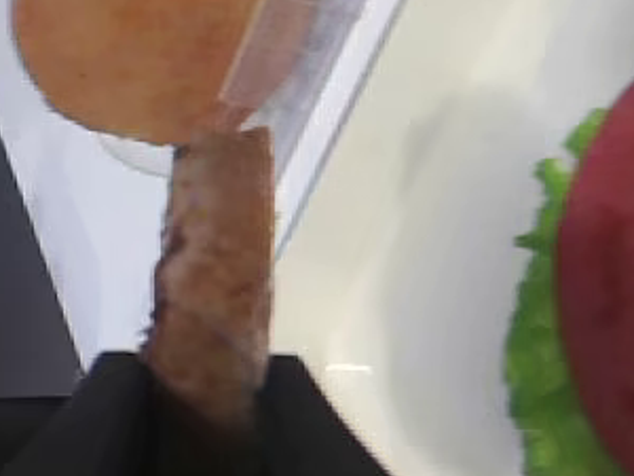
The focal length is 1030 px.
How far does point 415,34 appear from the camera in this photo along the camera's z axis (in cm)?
26.7

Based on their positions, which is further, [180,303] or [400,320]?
[400,320]

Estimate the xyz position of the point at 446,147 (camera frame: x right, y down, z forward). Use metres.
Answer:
(0.035, -0.024, 0.281)

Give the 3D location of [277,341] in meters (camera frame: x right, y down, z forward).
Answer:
(-0.012, 0.031, 0.313)

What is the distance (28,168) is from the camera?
0.58 meters

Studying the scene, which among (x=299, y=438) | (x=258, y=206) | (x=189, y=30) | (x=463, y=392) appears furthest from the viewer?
(x=189, y=30)

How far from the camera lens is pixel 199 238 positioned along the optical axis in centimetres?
11.5

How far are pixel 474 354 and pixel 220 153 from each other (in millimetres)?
157

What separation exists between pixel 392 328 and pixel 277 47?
9.6 centimetres

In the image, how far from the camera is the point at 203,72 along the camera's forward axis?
32.6cm

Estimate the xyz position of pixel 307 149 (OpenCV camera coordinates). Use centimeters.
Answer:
(-0.3, -2.9, 34.2)

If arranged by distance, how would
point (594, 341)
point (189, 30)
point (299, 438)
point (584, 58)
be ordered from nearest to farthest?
1. point (299, 438)
2. point (594, 341)
3. point (584, 58)
4. point (189, 30)

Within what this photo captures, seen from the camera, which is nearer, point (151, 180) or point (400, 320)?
point (400, 320)

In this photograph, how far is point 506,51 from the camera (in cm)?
26.6

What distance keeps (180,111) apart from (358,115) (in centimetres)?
7.7

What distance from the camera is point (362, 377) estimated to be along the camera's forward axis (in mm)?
306

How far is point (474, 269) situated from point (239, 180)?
0.516ft

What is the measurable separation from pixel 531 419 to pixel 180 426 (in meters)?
0.13

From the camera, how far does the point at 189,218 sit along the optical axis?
4.60 inches

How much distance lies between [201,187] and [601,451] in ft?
0.39

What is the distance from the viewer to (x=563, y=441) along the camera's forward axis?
0.21 meters

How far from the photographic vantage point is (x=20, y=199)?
599mm

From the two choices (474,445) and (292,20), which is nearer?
(474,445)
